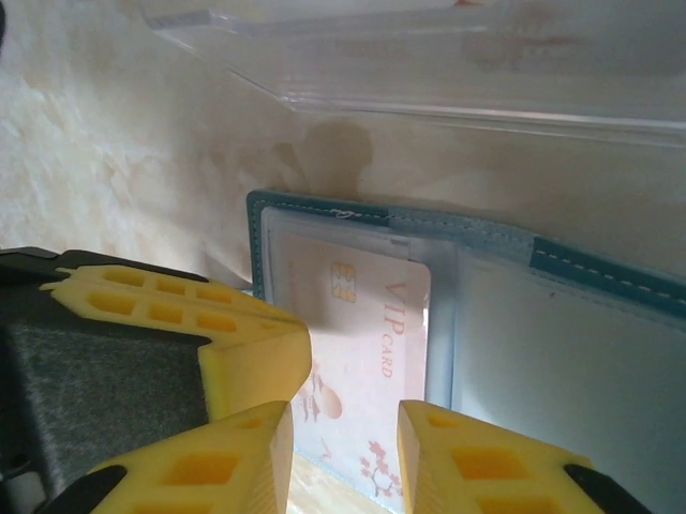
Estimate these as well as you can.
Prompt: To pass between the wallet and the pinkish-white VIP credit card @ (x=360, y=300) without going around either, which side of the pinkish-white VIP credit card @ (x=360, y=300) should the fingers skim past, right or left?
Response: Right.

Prompt: After turning the image a quarter turn counterclockwise, would the pinkish-white VIP credit card @ (x=360, y=300) sit above or below the wallet?
Response: Below.

